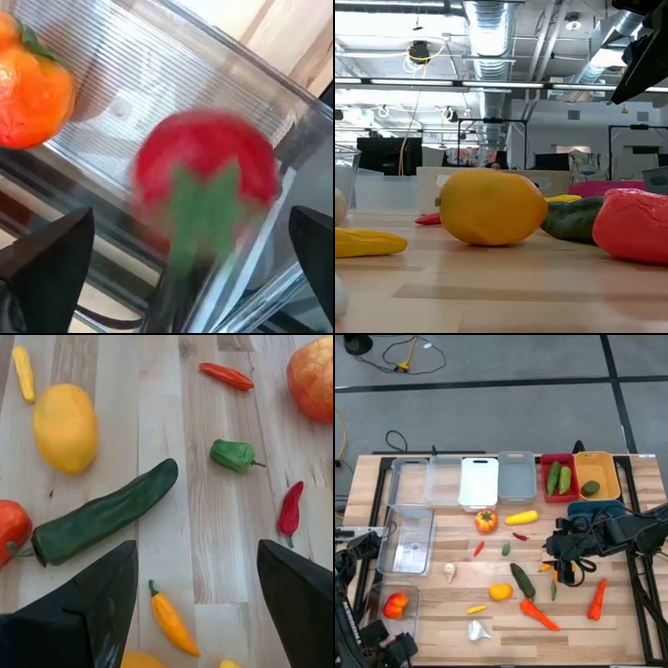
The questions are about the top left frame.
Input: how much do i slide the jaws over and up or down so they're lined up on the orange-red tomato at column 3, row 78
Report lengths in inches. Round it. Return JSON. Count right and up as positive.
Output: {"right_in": -4, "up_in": 2}
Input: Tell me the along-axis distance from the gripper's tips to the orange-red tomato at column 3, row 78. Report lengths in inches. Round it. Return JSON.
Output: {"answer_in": 3}
